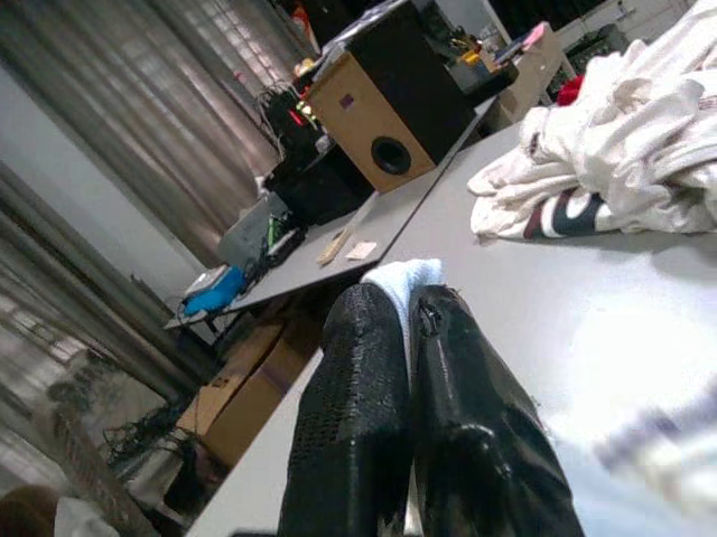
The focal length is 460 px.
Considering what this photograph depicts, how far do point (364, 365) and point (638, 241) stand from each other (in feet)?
1.480

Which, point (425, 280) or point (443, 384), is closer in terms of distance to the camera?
point (443, 384)

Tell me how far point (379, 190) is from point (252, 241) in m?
0.498

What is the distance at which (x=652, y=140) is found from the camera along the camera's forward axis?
381 millimetres

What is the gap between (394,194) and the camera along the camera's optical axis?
1124 millimetres

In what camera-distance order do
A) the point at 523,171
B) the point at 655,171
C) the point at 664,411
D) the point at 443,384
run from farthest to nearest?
the point at 523,171, the point at 655,171, the point at 664,411, the point at 443,384

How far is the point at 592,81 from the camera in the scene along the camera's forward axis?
2.012 ft

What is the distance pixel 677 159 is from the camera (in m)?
0.364

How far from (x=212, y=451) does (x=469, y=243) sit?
0.872m

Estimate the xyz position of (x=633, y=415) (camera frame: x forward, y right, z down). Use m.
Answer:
(0.299, 0.182, 0.098)

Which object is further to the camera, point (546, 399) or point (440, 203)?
point (440, 203)

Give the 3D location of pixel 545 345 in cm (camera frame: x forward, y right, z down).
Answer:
(40.5, 16.6, 6.9)

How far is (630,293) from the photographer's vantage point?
0.386 metres

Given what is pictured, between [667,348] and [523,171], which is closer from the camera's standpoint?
[667,348]

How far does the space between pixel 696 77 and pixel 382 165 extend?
0.775 metres

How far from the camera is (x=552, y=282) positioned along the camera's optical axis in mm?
466

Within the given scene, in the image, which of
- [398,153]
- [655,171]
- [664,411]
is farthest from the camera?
[398,153]

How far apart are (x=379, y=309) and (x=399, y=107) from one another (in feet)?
3.341

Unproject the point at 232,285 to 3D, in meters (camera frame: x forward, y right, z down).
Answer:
(1.398, -0.393, 0.053)

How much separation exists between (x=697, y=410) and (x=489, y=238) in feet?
1.236

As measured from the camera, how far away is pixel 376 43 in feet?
3.358

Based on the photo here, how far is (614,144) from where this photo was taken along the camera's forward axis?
16.60 inches

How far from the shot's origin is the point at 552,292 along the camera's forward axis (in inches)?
17.86
